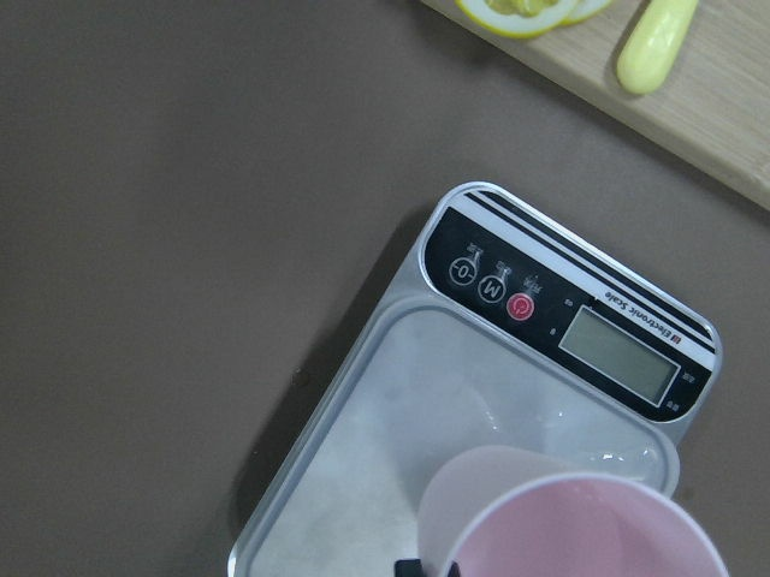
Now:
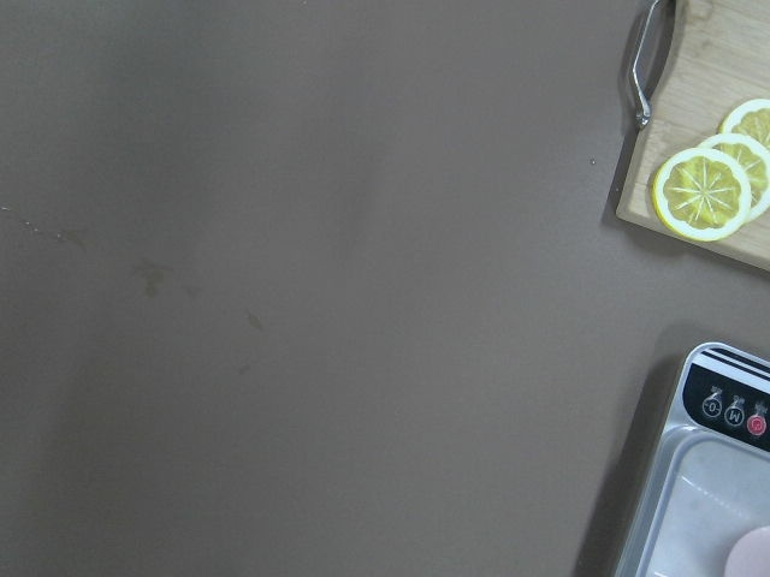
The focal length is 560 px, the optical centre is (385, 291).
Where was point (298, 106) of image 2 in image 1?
out of view
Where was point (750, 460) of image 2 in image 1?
[487, 347]
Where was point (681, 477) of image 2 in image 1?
[382, 354]
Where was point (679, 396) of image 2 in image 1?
[420, 250]
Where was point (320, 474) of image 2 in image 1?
out of view
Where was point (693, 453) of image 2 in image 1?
[408, 324]
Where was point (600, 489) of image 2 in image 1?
[302, 363]
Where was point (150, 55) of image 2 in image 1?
out of view
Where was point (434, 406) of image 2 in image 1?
[81, 212]
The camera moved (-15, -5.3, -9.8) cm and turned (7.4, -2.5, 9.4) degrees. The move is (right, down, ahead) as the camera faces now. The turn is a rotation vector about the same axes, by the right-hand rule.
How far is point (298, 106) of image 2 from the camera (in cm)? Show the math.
In image 1: out of view, so can't triangulate
Estimated depth ≈ 35.7 cm
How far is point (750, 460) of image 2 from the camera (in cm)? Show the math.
In image 1: (487, 347)
Lens distortion: small
With the camera's turn undone = (487, 347) rotated by (-7.4, 2.5, -9.4) degrees = (529, 402)
Disparity in x = 529 - 750 = -221 px
Pixels from centre = 529 - 385 = 144 px
Depth = (focal length × move right - pixels from centre × move ahead) / disparity = (560 × (-15) - 144 × (-9.8)) / (-221) = (-8400 - (-1411.2)) / (-221) = -6988.8 / (-221) = 31.6 cm
